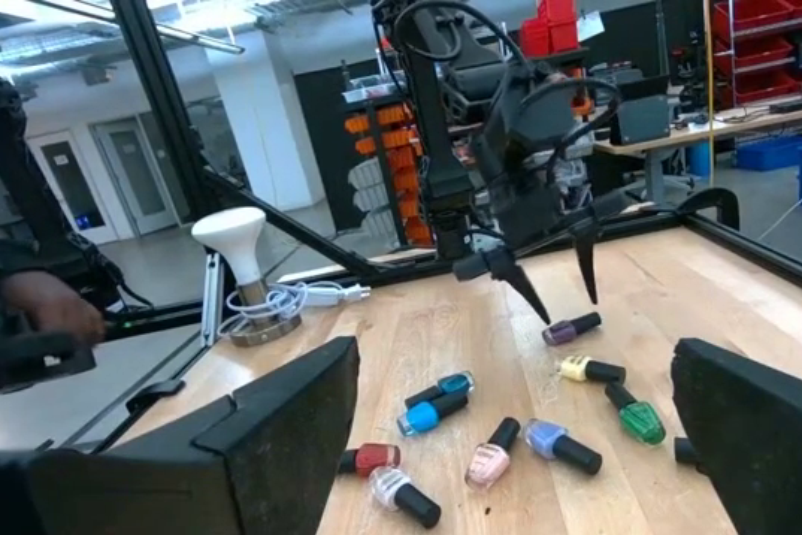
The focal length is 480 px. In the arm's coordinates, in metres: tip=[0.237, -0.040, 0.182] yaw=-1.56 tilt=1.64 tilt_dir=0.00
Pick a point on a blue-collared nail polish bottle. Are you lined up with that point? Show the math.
Blue-collared nail polish bottle: pixel (421, 419)
Going straight down, the gripper lands: below the image
Gap right in the image: about -0.079 m
Gap up in the image: about 0.244 m
Image right, in the arm's axes = (cos(yaw), sin(yaw)) = (cos(-1.56), sin(-1.56)) = (0.011, -1.000)
Image up, in the arm's axes = (-sin(yaw), cos(yaw)) = (1.000, 0.011)
Move = gap right * image right + gap up * image up = -0.079 * (0.011, -1.000) + 0.244 * (1.000, 0.011) = (0.243, 0.082) m
Target = tip + move = (0.237, -0.040) + (0.243, 0.082) = (0.480, 0.042) m
Distance to move = sqrt(0.243^2 + 0.082^2) = 0.256 m
Lined up (within 0.02 m)? 0.256 >= 0.02, so no
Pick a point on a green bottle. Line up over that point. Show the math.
Green bottle: pixel (639, 420)
Going straight down, the gripper lands: below the image
Gap right in the image: about 0.083 m
Gap up in the image: about 0.196 m
Image right, in the arm's axes = (cos(yaw), sin(yaw)) = (cos(-1.56), sin(-1.56)) = (0.011, -1.000)
Image up, in the arm's axes = (-sin(yaw), cos(yaw)) = (1.000, 0.011)
Move = gap right * image right + gap up * image up = 0.083 * (0.011, -1.000) + 0.196 * (1.000, 0.011) = (0.197, -0.081) m
Target = tip + move = (0.237, -0.040) + (0.197, -0.081) = (0.434, -0.121) m
Distance to move = sqrt(0.197^2 + (-0.081)^2) = 0.213 m
Already lined up (within 0.02 m)? 0.213 >= 0.02, so no
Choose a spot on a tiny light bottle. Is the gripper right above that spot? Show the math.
Tiny light bottle: pixel (490, 458)
Going straight down, the gripper lands: below the image
Gap right in the image: about -0.025 m
Gap up in the image: about 0.183 m
Image right, in the arm's axes = (cos(yaw), sin(yaw)) = (cos(-1.56), sin(-1.56)) = (0.011, -1.000)
Image up, in the arm's axes = (-sin(yaw), cos(yaw)) = (1.000, 0.011)
Move = gap right * image right + gap up * image up = -0.025 * (0.011, -1.000) + 0.183 * (1.000, 0.011) = (0.183, 0.027) m
Target = tip + move = (0.237, -0.040) + (0.183, 0.027) = (0.420, -0.013) m
Distance to move = sqrt(0.183^2 + 0.027^2) = 0.185 m
Lined up (within 0.02 m)? 0.185 >= 0.02, so no
